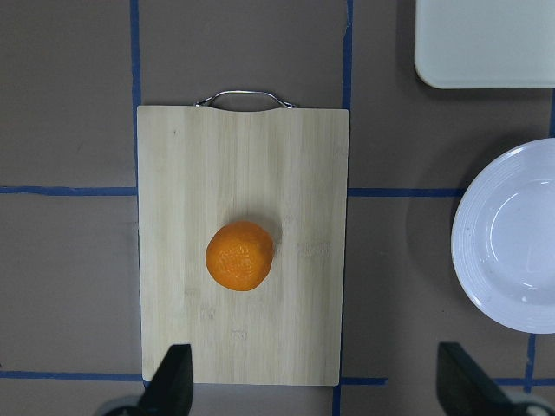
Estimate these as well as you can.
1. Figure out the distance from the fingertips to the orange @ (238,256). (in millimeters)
roughly 253 millimeters
